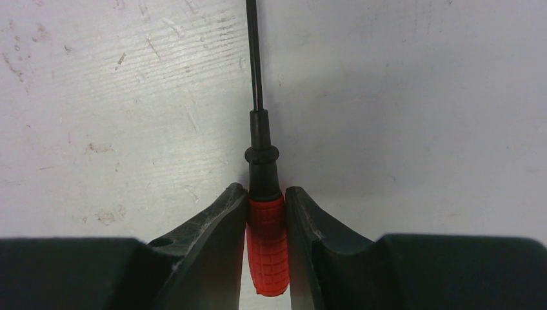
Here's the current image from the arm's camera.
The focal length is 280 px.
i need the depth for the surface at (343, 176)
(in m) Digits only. 0.152
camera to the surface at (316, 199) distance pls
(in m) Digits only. 0.158
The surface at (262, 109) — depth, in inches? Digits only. 5.3
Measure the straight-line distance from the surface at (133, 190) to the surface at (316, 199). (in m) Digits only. 0.103
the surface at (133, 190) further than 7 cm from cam yes
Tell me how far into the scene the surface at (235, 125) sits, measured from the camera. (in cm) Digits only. 14.2
